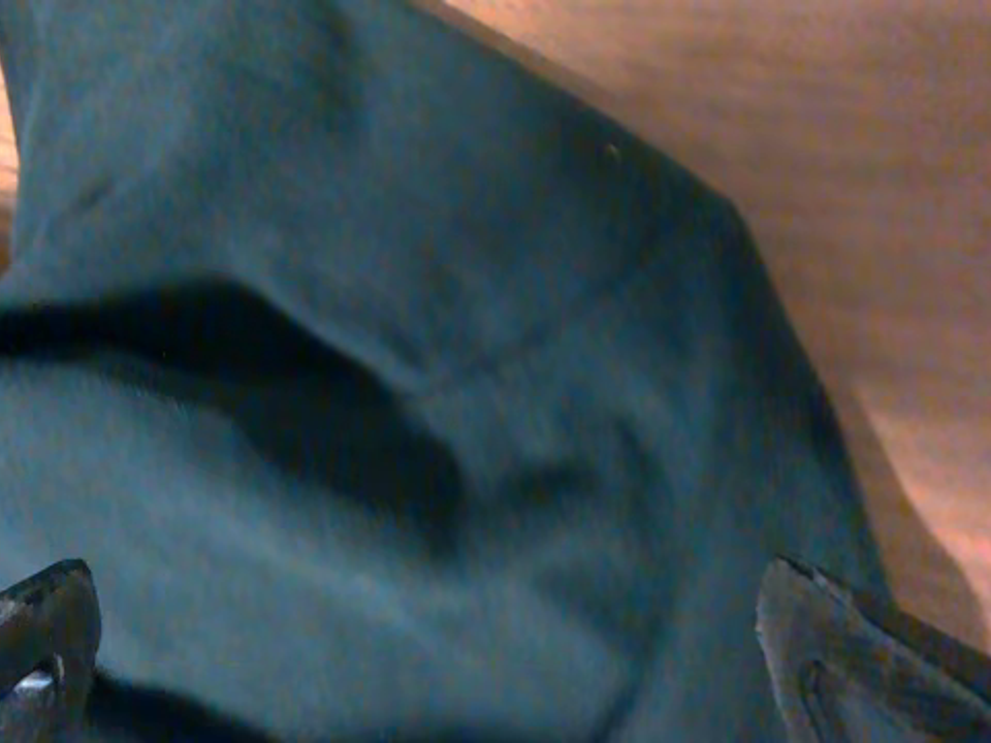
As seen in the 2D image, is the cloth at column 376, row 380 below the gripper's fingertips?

no

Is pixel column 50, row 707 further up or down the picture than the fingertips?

down

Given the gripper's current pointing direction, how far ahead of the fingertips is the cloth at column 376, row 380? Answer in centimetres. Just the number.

6.6

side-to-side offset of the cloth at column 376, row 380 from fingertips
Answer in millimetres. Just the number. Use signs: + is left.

+11

